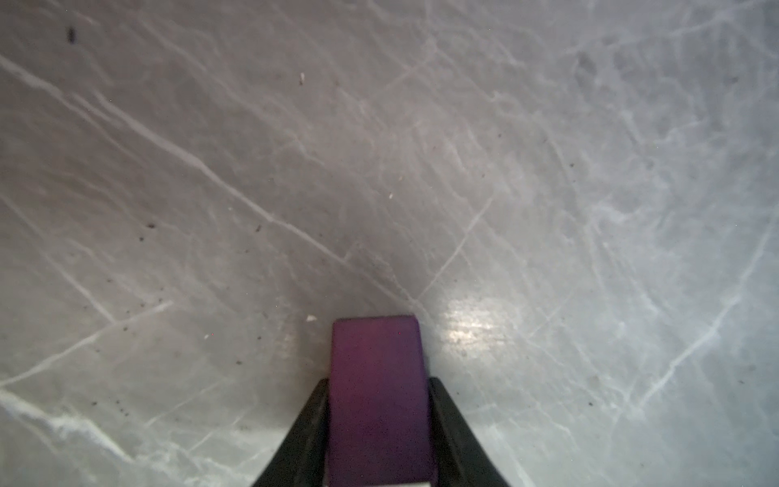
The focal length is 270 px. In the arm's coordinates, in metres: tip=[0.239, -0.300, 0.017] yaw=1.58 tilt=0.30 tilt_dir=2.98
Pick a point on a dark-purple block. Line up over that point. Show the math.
Dark-purple block: at (379, 450)
Spot straight below the gripper: (377, 397)
Offset right in the image: about 0.000 m
Offset up in the image: about -0.001 m
Image right, in the arm's axes = (cos(yaw), sin(yaw)) = (cos(1.58), sin(1.58)) = (-0.009, 1.000)
Image up, in the arm's axes = (-sin(yaw), cos(yaw)) = (-1.000, -0.009)
Move = offset right * image right + offset up * image up = 0.000 * (-0.009, 1.000) + (-0.001) * (-1.000, -0.009) = (0.001, 0.000) m
New position = tip + move = (0.239, -0.300) + (0.001, 0.000) = (0.240, -0.300) m
Length of the move = sqrt(0.001^2 + 0.000^2) = 0.001 m
Lined up before moving (within 0.02 m)? 0.001 < 0.02, so yes
